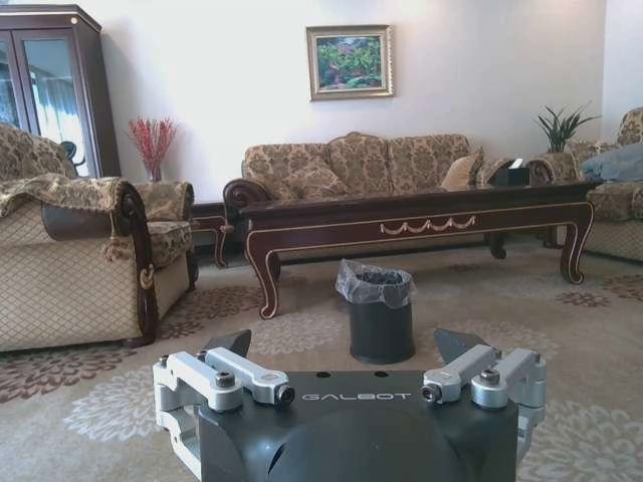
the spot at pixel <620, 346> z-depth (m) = 1.28
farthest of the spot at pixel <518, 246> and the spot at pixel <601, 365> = spot at pixel <518, 246>
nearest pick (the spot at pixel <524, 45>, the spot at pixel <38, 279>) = spot at pixel <38, 279>
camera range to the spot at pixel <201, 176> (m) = 3.71
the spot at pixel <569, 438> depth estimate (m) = 0.87
